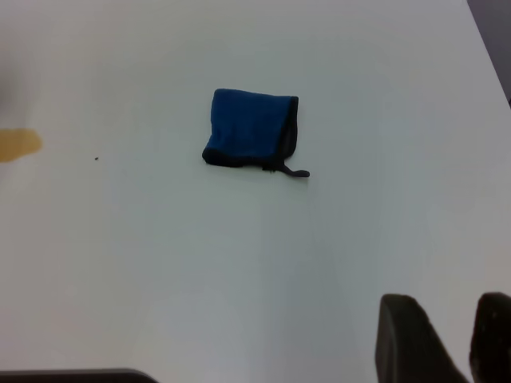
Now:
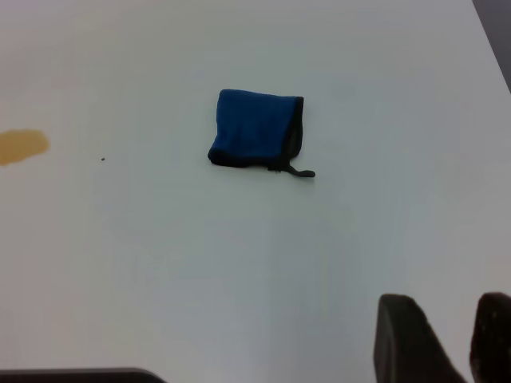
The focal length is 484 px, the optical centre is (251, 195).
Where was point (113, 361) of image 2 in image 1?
[107, 362]
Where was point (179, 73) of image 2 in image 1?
[173, 72]
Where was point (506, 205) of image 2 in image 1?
[500, 205]
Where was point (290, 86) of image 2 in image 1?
[284, 86]
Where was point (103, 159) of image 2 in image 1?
[97, 158]
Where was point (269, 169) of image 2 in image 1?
[263, 169]
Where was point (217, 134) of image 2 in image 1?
[212, 134]
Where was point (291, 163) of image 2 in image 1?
[286, 163]
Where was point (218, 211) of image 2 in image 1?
[212, 210]
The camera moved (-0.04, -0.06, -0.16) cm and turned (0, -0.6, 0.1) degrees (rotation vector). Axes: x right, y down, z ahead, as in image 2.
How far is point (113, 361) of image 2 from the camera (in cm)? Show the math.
Match in image 1: (107, 362)
Lens distortion: small
With the camera's turn undone = (107, 362) rotated by (0, 0.6, -0.1) degrees = (113, 362)
Parallax in y = 362 - 361 = 1 px, too small to triangulate
Estimated depth ≈ 46.3 cm
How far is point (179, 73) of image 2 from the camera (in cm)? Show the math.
Match in image 1: (173, 72)
Lens distortion: small
With the camera's turn undone = (173, 72) rotated by (0, 0.6, -0.1) degrees = (178, 72)
Parallax in x = 178 - 179 = -1 px, too small to triangulate
Estimated depth ≈ 65.3 cm
